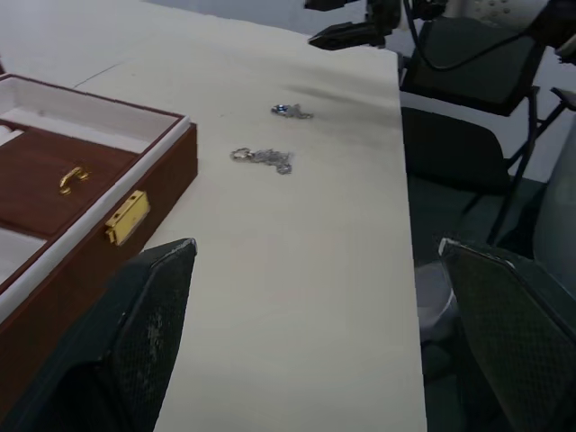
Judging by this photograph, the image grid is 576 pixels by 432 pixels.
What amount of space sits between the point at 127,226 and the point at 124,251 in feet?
0.077

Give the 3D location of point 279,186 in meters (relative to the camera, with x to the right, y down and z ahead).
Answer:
(-0.008, -0.025, 0.317)

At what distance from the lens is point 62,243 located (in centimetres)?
16.8

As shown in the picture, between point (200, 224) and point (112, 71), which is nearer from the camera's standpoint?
point (200, 224)

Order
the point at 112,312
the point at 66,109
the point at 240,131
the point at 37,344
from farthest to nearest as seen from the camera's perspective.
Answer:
1. the point at 240,131
2. the point at 66,109
3. the point at 37,344
4. the point at 112,312

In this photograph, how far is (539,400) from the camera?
0.212 ft

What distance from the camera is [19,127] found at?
0.776 feet

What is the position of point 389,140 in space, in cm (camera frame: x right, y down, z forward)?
(11.7, -8.6, 40.8)

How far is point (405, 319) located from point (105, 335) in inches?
8.27

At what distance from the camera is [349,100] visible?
1.570 ft

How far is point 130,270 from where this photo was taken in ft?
0.243

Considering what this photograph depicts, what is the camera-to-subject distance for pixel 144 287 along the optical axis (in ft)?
0.226

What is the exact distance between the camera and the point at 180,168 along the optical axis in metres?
0.277

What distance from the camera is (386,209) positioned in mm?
314

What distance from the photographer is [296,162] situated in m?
0.349

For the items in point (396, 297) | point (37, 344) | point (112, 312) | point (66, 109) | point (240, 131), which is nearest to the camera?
point (112, 312)

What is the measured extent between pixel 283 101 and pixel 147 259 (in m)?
0.402

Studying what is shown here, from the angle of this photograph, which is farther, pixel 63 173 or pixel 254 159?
pixel 254 159

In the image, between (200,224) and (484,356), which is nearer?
(484,356)

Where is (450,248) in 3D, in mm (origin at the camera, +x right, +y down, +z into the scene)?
(45, 9, 98)

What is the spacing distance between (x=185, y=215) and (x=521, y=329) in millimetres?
242

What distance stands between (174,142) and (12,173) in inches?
3.96

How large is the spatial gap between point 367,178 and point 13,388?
11.72 inches
